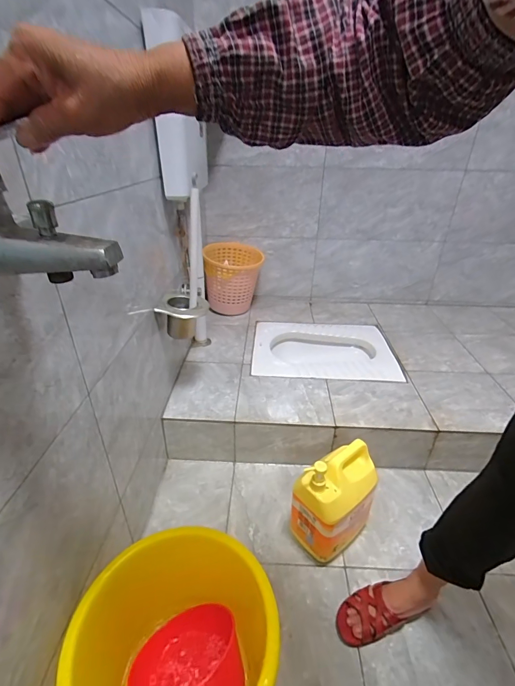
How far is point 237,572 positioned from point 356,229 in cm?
150.8

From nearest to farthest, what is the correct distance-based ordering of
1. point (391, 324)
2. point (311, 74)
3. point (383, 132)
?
point (311, 74) < point (383, 132) < point (391, 324)

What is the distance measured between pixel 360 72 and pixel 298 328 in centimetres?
133.9

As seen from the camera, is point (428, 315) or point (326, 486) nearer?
point (326, 486)

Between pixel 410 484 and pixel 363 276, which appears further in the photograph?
pixel 363 276

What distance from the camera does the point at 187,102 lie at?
0.882 ft

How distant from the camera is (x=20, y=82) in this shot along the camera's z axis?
0.748ft

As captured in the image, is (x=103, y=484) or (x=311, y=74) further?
(x=103, y=484)

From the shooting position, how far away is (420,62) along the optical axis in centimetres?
23.3

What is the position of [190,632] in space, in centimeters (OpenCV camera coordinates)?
(-13.3, 57.7, 67.7)

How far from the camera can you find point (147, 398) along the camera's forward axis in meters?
0.904

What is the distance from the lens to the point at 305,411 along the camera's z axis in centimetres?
106.9

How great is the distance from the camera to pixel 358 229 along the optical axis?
5.406 feet

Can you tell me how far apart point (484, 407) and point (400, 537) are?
515 mm

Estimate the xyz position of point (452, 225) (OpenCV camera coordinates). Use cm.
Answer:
(92.8, -55.9, 161.7)

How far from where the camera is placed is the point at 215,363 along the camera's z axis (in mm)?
1294

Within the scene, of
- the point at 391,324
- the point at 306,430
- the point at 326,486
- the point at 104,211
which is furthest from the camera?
the point at 391,324

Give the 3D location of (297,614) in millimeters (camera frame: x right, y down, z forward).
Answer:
(90, 607, 759)

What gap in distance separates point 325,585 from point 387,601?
0.143 metres

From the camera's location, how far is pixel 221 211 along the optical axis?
5.519 ft

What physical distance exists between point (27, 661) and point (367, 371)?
1.133 meters

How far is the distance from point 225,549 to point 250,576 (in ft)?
0.212

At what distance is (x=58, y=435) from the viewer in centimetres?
52.3
